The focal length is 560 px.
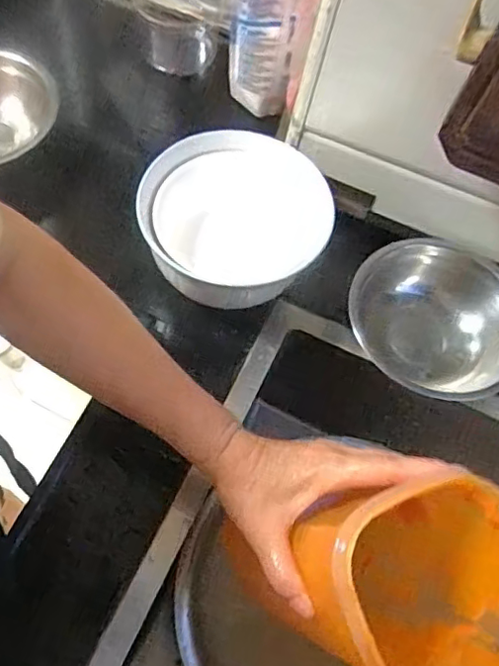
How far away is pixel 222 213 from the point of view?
0.55 m

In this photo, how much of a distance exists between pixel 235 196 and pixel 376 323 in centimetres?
18.5

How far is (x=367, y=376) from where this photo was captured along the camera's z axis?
600 millimetres

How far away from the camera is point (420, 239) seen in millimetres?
589

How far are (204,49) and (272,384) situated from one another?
454mm

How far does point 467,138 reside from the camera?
45.5cm

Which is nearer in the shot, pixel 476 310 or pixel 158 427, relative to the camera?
pixel 158 427

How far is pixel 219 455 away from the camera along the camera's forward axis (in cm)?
38.0

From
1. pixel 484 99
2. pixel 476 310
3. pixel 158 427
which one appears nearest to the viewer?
pixel 158 427

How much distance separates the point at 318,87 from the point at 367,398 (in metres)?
0.31

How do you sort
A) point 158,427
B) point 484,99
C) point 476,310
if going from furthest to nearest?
point 476,310, point 484,99, point 158,427

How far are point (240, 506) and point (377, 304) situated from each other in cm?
28.5

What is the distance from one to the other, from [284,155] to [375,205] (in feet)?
0.36

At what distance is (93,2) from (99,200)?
291mm

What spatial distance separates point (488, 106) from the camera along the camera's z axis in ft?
1.43

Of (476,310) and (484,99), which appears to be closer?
(484,99)

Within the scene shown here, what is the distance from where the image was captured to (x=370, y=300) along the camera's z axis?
57.1 centimetres

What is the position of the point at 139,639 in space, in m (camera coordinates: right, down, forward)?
(-0.128, 0.351, 0.593)

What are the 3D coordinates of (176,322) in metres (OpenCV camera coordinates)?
(-0.079, -0.007, 0.561)

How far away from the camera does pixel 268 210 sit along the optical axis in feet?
1.79

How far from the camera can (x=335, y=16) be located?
50.5 cm

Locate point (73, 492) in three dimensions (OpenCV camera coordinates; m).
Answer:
(-0.158, 0.143, 0.463)
